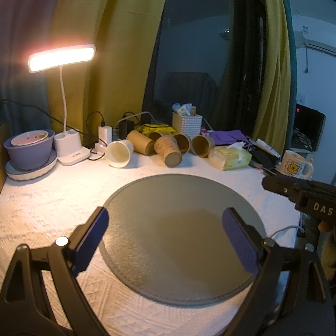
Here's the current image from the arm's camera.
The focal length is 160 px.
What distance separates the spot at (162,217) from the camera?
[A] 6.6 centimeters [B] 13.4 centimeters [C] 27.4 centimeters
C
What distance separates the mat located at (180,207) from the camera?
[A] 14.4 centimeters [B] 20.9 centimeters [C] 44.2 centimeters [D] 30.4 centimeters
D
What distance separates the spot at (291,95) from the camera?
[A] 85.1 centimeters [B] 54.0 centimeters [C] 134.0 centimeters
A
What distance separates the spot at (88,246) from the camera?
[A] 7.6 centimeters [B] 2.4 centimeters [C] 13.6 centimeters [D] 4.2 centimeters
A
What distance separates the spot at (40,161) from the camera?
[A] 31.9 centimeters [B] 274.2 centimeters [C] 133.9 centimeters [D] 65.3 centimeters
A
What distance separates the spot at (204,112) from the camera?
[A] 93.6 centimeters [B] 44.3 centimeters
A
